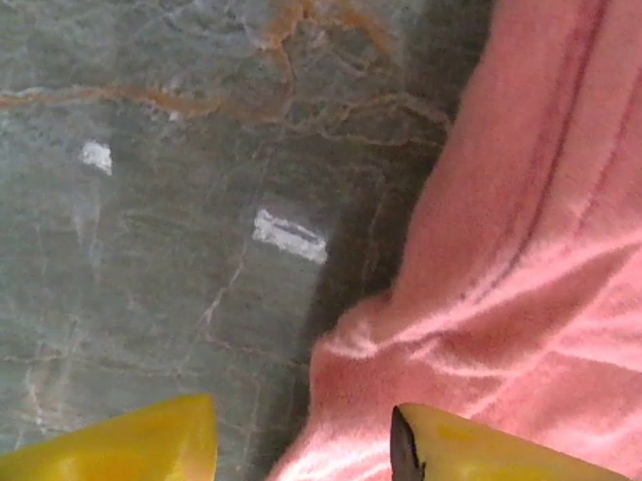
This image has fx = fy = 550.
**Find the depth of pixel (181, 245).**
Depth: 9.1 centimetres.

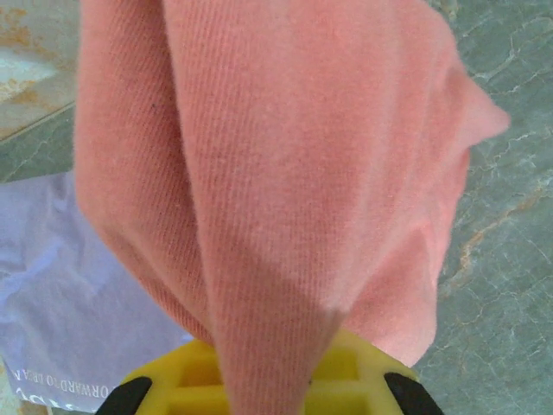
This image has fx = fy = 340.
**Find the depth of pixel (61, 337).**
Depth: 29.2 centimetres.

